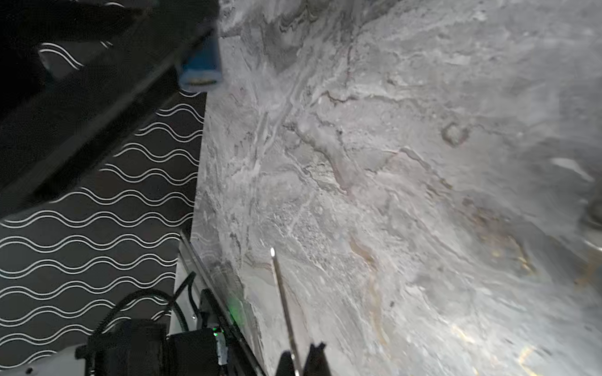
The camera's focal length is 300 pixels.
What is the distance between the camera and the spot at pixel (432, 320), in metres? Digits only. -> 0.158
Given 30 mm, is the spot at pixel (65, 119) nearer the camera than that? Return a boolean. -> False
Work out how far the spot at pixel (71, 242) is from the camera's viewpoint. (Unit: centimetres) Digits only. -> 52.6
